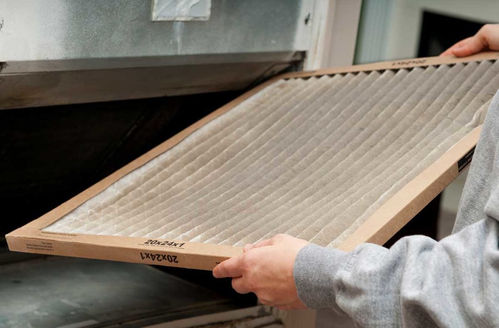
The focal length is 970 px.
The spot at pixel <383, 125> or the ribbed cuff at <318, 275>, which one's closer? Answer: The ribbed cuff at <318, 275>
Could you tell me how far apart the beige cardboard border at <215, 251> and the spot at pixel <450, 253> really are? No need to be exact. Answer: 1 foot
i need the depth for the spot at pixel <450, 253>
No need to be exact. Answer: 3 feet
